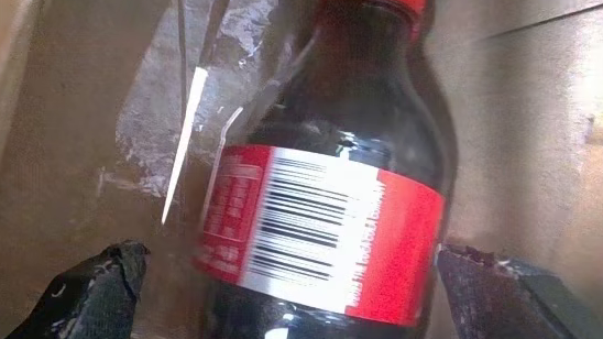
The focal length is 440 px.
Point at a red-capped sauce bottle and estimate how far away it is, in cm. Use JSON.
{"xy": [324, 219], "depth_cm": 8.8}
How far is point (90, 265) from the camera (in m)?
0.08
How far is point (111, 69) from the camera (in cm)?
12.7
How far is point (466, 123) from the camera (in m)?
0.12
